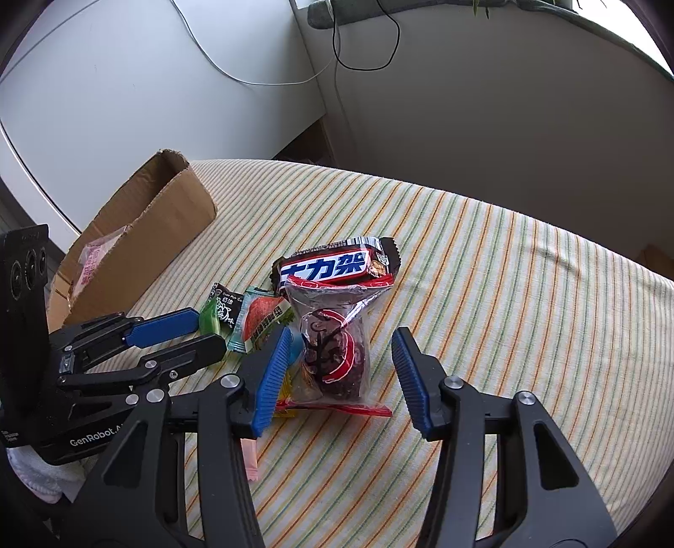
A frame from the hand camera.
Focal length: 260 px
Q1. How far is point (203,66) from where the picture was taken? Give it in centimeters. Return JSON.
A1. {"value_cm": 30.9}

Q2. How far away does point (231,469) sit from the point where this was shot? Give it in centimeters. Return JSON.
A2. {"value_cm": 4.1}

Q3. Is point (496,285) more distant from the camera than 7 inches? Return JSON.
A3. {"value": false}

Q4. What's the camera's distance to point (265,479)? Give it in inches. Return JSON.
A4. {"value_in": 3.9}

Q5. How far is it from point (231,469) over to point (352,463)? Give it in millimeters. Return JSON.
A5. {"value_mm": 84}

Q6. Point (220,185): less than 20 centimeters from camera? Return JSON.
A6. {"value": false}

